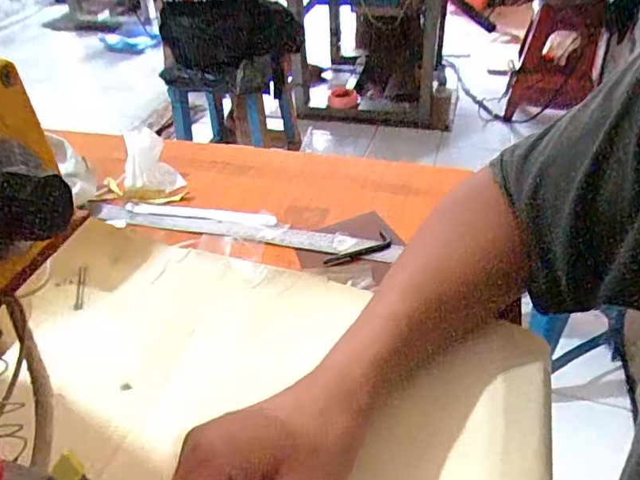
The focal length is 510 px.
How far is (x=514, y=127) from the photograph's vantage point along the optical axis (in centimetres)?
226.2

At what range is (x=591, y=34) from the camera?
7.105ft

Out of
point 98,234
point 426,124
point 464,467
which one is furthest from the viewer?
point 426,124

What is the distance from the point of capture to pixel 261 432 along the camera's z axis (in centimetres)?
27.2

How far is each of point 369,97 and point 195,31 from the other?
38.95 inches

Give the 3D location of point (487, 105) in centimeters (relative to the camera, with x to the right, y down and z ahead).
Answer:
(73.4, -59.3, 223.9)

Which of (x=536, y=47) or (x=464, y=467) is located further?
(x=536, y=47)

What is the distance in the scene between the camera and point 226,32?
165.1 cm

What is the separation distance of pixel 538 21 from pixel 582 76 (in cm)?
30.9

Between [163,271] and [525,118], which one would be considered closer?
[163,271]

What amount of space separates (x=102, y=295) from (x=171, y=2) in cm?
141.3

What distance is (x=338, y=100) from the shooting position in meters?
2.322

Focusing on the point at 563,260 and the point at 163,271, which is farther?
the point at 163,271

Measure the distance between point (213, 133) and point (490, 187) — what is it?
1890 millimetres

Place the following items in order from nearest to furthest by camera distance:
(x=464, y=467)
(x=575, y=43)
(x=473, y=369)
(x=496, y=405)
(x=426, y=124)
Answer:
(x=464, y=467)
(x=496, y=405)
(x=473, y=369)
(x=575, y=43)
(x=426, y=124)

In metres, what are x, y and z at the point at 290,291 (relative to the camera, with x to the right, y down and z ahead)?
(-0.026, 0.045, 0.442)

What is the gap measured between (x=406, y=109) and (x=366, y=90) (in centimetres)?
20.6

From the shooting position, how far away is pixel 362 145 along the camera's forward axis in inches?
96.12

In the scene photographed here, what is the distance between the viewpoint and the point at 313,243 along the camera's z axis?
49.8 centimetres

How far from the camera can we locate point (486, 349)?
405 mm

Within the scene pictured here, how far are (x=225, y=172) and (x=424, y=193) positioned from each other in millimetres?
238

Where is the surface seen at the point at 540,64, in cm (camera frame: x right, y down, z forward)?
(95.7, -76.2, 221.2)

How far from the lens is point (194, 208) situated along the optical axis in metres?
0.550
